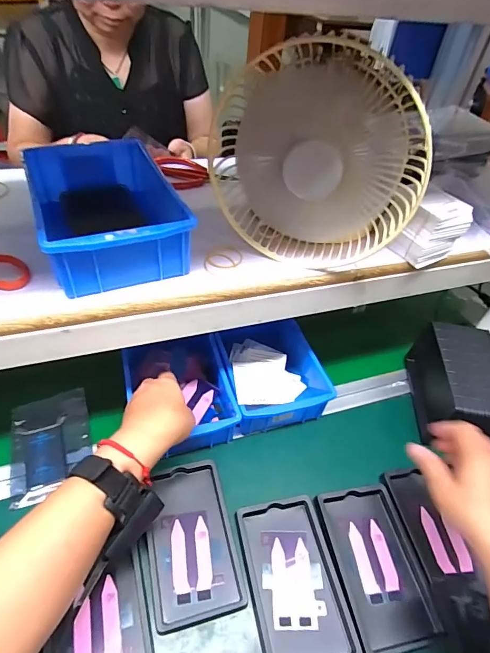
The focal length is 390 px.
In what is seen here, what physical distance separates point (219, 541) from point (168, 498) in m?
0.08

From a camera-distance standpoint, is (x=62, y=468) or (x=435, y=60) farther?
(x=435, y=60)

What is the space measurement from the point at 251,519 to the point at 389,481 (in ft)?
0.60

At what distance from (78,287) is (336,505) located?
38.5 centimetres

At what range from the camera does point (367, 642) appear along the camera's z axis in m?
0.36

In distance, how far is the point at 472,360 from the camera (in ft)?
1.75

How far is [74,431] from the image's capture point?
0.51m

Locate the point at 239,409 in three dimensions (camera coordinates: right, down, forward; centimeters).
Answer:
(-0.7, 10.4, 47.9)

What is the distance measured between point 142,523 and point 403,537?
29.8cm

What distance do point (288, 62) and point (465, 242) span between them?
1.006 ft

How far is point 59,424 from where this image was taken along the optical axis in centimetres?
50.9

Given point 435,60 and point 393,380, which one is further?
point 435,60

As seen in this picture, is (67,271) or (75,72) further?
(75,72)

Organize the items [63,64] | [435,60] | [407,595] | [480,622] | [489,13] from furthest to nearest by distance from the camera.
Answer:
[63,64]
[435,60]
[489,13]
[407,595]
[480,622]

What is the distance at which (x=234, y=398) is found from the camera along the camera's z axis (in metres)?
0.49

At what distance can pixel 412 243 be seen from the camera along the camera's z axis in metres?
0.44

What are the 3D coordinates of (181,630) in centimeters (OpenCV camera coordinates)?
(-6.2, 29.8, 36.8)

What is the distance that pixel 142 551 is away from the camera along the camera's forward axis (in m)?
0.41

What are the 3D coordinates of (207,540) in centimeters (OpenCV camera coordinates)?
(-4.2, 24.2, 42.7)

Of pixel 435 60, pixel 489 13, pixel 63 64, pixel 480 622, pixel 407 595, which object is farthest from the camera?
pixel 63 64

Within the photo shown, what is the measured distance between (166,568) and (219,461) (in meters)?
0.13

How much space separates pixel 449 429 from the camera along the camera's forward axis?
15.94 inches

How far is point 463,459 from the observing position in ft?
1.23
